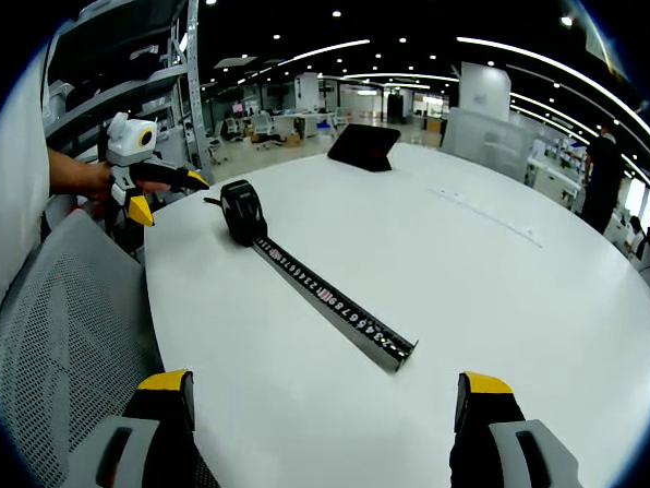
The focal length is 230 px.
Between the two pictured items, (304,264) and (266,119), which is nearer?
(304,264)

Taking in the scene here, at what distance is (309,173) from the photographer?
0.580 metres

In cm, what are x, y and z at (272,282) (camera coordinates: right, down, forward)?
(-6.2, 4.4, 26.1)

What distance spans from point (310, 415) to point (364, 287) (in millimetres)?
148

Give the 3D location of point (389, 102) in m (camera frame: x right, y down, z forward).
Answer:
(1.689, -3.786, 5.115)

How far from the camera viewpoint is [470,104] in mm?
4135

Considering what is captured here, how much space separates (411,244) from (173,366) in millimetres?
331

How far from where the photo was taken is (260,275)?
0.271m

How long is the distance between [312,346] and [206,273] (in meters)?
0.178

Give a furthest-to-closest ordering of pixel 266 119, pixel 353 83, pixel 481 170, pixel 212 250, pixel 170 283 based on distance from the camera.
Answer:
1. pixel 353 83
2. pixel 266 119
3. pixel 481 170
4. pixel 212 250
5. pixel 170 283

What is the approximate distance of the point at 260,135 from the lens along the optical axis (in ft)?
15.040

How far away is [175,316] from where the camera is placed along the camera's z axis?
217 mm

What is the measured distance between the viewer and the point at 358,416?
0.137m

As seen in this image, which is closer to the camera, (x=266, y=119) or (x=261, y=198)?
(x=261, y=198)

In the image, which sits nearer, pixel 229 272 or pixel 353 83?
pixel 229 272

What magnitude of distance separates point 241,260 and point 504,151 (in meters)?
1.255

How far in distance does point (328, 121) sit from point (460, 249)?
17.651 feet

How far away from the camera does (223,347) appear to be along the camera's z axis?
0.188 meters

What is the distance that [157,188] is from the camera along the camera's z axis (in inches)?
11.56

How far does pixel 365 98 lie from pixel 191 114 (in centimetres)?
573.4

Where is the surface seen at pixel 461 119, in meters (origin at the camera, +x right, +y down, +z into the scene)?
(0.716, -0.673, 0.936)

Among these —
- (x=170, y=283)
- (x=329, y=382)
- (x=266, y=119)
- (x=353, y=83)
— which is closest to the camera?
(x=329, y=382)

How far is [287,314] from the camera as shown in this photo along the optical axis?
22.1 cm
